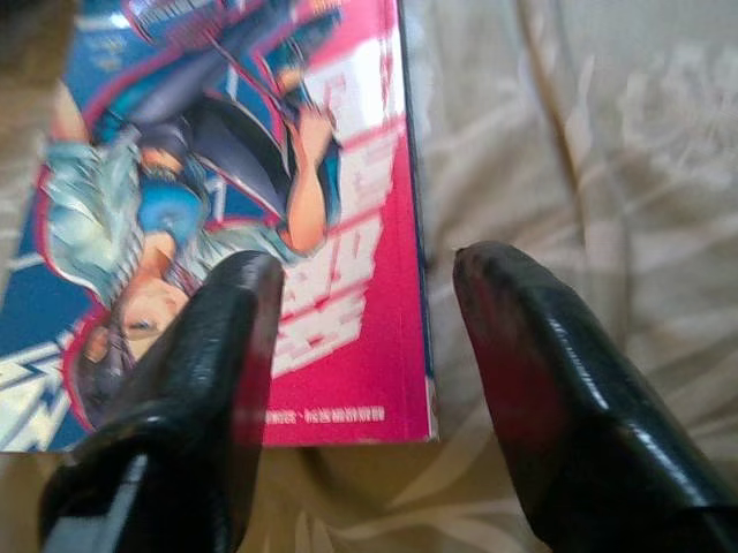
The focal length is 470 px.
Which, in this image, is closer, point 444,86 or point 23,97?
point 444,86

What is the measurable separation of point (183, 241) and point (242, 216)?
0.073ft

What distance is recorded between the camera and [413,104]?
0.176 m

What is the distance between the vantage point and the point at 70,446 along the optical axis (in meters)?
0.139

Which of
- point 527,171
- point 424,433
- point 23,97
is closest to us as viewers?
point 424,433

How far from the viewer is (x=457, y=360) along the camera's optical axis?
14.1 cm

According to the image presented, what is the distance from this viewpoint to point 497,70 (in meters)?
0.176

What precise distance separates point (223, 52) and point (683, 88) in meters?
0.179

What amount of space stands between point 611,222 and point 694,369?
0.049 metres

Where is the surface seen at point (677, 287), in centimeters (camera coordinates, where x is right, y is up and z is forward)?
(9.5, -0.6, 13.8)

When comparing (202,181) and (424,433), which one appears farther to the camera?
(202,181)

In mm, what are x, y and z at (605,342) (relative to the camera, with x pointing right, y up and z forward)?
(34, -10, 64)

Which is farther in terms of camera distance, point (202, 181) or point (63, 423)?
point (202, 181)

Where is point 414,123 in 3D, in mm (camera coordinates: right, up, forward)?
(19, 54, 173)

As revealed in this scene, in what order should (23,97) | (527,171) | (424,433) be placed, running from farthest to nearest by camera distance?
(23,97)
(527,171)
(424,433)

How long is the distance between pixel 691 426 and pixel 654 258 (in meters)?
0.050

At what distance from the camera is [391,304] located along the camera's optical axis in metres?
0.143

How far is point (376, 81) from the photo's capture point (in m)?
0.177

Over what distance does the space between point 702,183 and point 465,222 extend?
0.249ft

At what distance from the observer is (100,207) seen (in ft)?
0.570

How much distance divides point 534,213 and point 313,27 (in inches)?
4.80

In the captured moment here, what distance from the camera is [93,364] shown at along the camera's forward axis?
0.148m

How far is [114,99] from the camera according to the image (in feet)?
0.638
